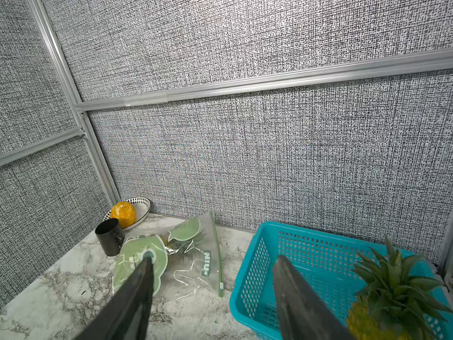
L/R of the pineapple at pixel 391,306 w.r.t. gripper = right
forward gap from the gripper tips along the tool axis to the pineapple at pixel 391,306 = 10.4 cm
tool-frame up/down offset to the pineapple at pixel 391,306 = down: 21.9 cm
